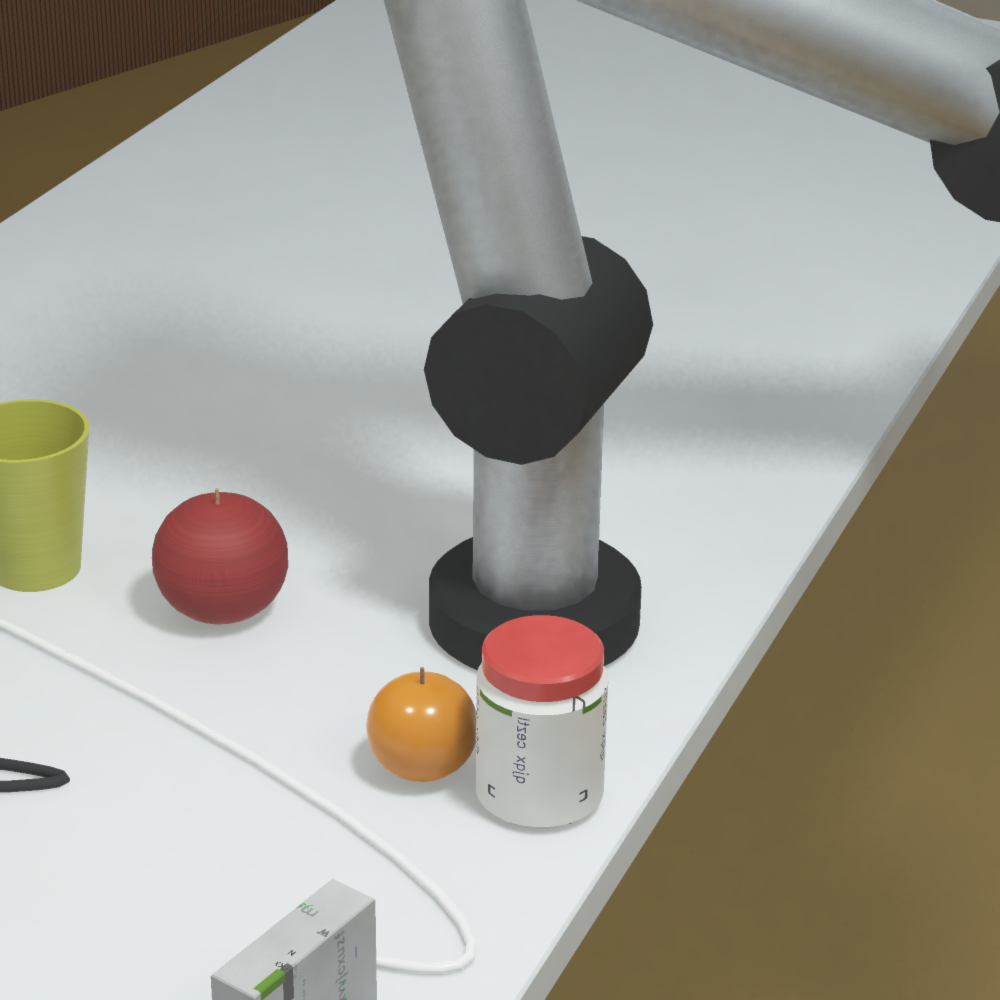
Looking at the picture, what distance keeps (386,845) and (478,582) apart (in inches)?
8.67

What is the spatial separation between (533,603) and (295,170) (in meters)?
0.77

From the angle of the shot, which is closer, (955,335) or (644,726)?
(644,726)

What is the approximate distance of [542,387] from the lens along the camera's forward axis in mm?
1426

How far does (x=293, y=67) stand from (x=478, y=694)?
115.4 centimetres

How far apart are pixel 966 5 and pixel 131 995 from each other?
3.54 m

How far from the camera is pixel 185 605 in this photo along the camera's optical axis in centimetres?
154.2

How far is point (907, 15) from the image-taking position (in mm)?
1442

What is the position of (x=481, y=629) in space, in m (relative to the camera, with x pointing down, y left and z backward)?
(0.076, 0.011, -1.511)

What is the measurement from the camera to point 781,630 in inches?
126.28

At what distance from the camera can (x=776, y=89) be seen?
2364mm

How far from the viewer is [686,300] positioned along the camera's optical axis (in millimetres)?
1975

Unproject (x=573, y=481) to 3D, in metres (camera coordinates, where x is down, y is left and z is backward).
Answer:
(-0.011, -0.043, -1.487)

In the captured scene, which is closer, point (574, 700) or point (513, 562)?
point (574, 700)

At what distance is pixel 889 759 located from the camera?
2973 millimetres

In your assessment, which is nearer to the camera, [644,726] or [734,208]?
[644,726]

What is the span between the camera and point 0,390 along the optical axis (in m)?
1.83

